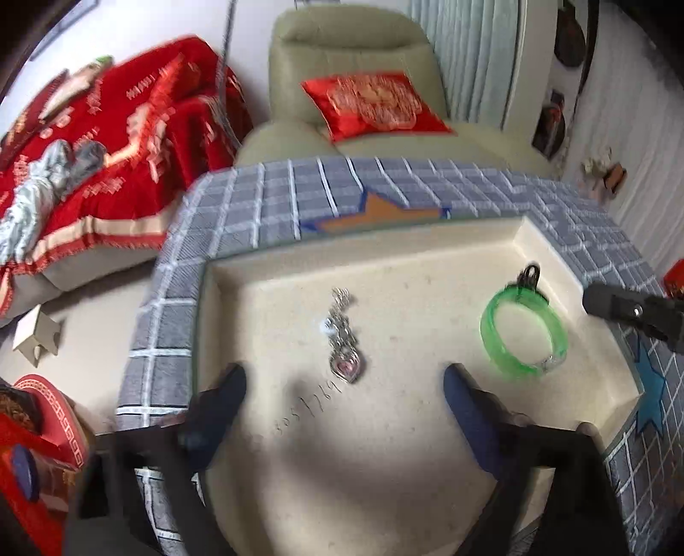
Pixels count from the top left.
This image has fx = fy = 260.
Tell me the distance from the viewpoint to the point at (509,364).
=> Roughly 5.6 in.
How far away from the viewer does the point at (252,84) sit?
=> Roughly 39.6 in.
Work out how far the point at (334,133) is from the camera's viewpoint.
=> Roughly 27.3 in.
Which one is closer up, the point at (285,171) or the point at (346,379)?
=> The point at (346,379).
